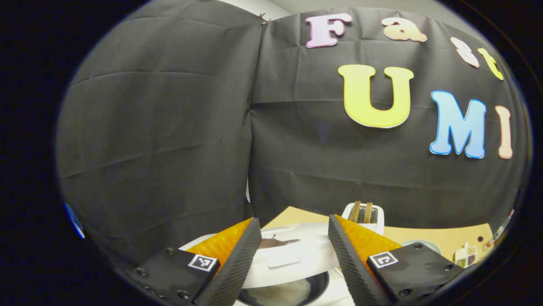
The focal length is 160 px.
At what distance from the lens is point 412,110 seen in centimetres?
44.6

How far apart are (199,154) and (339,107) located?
71.3 cm

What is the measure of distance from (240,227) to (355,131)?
0.652m

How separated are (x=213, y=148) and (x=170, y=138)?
0.238 m

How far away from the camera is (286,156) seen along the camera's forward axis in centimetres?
82.9

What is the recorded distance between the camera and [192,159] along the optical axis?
714 mm

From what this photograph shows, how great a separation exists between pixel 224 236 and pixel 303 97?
76.8 centimetres

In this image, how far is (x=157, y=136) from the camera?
1.908 feet

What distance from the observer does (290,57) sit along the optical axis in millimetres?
762

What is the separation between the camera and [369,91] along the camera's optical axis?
55.5 centimetres

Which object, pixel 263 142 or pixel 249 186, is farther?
pixel 249 186

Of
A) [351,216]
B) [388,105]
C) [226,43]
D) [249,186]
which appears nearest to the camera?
[351,216]

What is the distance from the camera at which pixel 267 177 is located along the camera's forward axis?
0.923 metres

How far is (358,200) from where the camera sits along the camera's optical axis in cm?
63.4

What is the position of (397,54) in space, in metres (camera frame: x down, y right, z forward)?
(-0.535, 0.568, 0.420)

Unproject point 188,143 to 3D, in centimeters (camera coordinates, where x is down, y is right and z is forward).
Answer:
(-4.9, -40.2, 69.3)

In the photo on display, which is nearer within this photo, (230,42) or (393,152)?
(393,152)

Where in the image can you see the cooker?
[289, 294]
